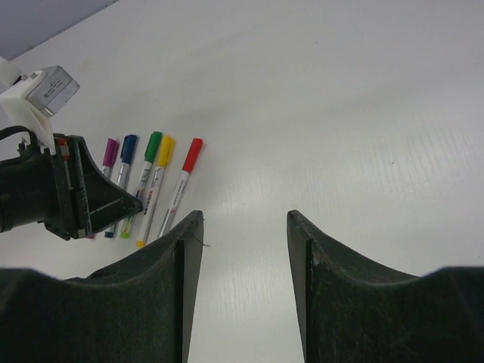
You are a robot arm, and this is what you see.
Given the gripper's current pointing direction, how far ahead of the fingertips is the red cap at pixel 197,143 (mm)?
Estimated 178 mm.
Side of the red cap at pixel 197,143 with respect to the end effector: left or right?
Hmm, left.
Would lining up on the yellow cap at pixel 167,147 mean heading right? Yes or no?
no
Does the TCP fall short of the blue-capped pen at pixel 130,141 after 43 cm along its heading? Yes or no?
no
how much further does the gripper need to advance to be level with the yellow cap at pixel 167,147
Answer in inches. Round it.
7 in more.
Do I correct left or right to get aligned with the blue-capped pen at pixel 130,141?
left
